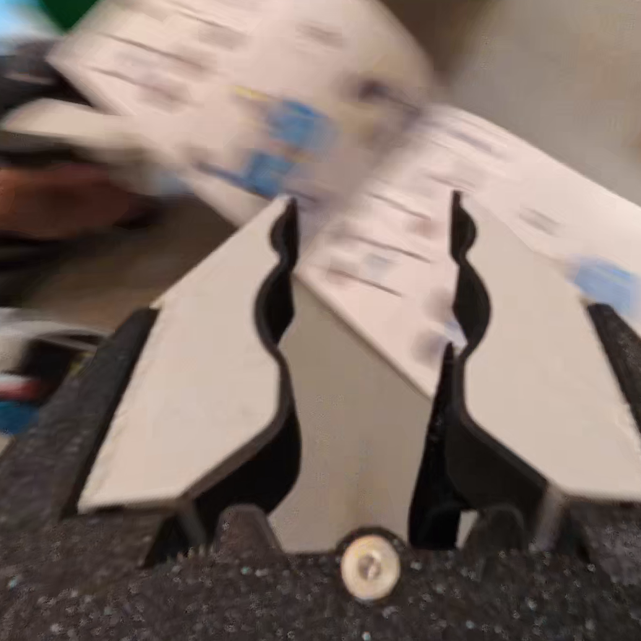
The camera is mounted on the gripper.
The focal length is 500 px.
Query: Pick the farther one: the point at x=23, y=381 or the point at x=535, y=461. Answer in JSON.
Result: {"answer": "point at x=23, y=381"}
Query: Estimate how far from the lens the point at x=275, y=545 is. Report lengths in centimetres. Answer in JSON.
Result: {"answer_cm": 6.4}
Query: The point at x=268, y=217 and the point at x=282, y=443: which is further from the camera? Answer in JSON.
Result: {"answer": "point at x=268, y=217"}
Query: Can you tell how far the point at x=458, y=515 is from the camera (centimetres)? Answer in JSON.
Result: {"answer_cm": 21.4}
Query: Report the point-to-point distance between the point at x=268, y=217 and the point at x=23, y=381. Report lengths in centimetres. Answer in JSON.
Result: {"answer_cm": 13.9}
